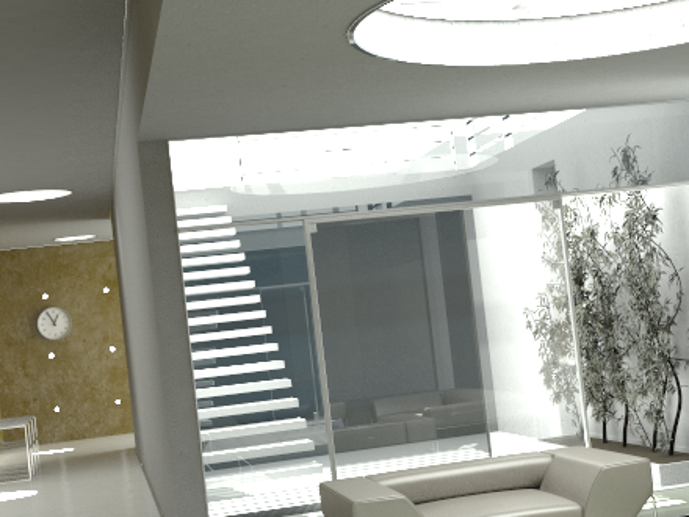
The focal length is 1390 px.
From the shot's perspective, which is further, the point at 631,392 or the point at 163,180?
the point at 631,392

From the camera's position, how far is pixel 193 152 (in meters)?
9.10

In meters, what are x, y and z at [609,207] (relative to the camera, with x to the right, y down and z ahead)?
(2.04, -0.39, 10.55)

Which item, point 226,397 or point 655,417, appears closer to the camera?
point 226,397

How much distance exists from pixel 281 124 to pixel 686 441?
13.3 feet

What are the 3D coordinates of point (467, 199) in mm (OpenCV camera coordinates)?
(836, -398, 9392)

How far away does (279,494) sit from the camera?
9.04m

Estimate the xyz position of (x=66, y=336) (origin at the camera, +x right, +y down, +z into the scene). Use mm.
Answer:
(-4646, 1305, 23685)

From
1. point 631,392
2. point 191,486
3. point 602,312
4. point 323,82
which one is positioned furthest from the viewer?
point 602,312

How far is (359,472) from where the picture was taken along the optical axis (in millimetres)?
9103

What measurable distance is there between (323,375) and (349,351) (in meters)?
0.24

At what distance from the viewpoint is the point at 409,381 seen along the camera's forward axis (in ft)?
30.2

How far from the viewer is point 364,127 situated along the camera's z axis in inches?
366

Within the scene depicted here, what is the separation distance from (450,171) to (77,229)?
1294cm

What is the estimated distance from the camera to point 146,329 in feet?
35.7

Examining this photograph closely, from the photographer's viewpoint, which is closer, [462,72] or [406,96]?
[462,72]

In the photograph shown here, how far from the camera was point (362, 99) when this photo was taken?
8.27 m

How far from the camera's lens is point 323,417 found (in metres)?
9.13

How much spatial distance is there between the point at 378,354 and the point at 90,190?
26.8ft

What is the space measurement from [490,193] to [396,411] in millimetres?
1613

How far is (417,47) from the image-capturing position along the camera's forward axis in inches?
285

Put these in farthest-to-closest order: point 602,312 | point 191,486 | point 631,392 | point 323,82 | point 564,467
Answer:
1. point 602,312
2. point 631,392
3. point 191,486
4. point 323,82
5. point 564,467

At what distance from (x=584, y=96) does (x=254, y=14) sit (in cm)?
379
